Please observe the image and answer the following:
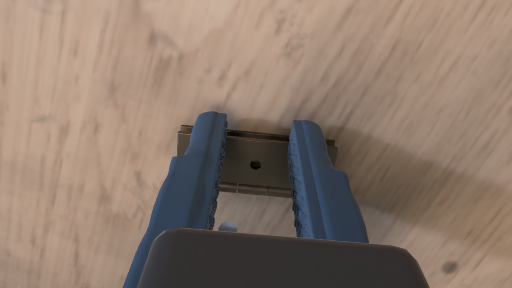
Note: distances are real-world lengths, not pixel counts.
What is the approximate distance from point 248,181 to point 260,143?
1.8cm

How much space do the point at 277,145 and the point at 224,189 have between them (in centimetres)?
3.0

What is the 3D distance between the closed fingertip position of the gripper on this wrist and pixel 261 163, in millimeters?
13

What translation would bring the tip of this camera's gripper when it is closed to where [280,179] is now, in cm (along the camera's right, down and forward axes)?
(0.9, 1.8, 0.9)

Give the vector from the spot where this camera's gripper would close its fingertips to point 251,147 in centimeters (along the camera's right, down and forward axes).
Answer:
(-0.3, 0.5, 0.2)

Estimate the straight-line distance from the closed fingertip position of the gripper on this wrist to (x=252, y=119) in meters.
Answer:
0.01

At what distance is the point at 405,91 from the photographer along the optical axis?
169 millimetres

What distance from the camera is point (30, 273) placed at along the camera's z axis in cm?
21.4

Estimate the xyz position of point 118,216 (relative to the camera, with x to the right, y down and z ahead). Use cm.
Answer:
(-6.3, 3.3, 19.8)

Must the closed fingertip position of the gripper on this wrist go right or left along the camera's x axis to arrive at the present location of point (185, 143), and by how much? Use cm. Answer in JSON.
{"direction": "left", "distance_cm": 2.9}

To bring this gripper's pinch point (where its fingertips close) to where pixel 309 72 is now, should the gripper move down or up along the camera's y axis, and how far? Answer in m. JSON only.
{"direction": "up", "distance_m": 0.024}

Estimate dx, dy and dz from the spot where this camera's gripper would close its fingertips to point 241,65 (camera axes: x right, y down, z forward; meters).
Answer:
(-0.006, -0.027, -0.003)

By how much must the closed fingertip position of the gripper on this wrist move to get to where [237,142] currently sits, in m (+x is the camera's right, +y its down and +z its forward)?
(-0.008, 0.003, 0.001)

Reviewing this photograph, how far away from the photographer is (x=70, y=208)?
19.6 centimetres

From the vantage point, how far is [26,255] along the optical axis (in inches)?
8.23

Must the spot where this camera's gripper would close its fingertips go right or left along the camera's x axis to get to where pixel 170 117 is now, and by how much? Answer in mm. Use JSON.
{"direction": "left", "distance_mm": 36}

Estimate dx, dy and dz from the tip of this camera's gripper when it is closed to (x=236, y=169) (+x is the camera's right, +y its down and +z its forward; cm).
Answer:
(-0.9, 1.4, 0.7)

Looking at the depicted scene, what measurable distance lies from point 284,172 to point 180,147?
43 mm

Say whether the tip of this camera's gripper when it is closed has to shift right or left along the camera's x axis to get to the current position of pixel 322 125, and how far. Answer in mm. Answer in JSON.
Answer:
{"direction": "right", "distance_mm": 27}

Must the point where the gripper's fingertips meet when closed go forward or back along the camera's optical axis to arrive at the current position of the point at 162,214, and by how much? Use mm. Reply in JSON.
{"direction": "back", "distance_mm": 65}
